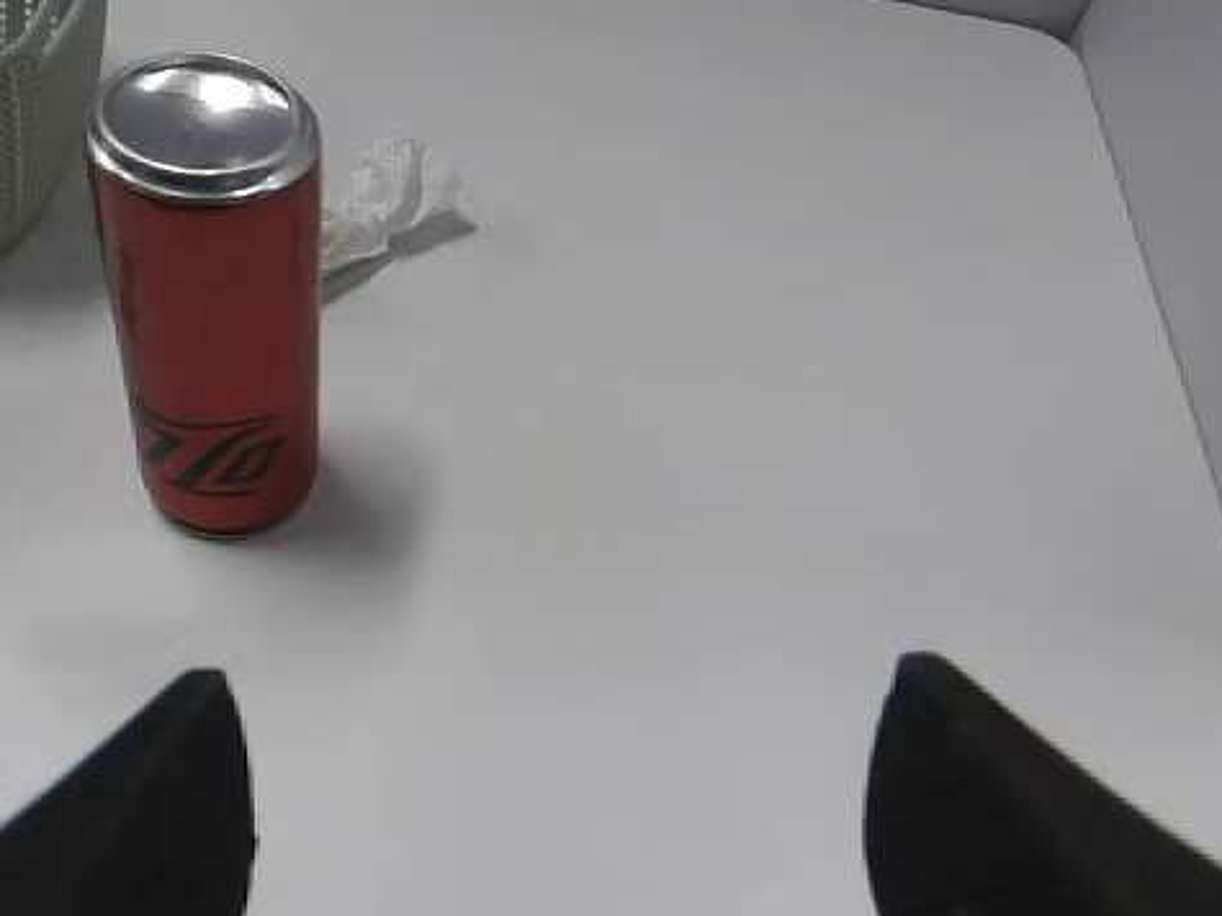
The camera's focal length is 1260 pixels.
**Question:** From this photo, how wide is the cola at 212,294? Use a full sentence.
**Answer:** In reality, the cola at 212,294 is 0.052 m wide.

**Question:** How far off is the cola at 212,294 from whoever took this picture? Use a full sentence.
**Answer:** From the viewpoint of this photo, the cola at 212,294 is 0.313 m away.

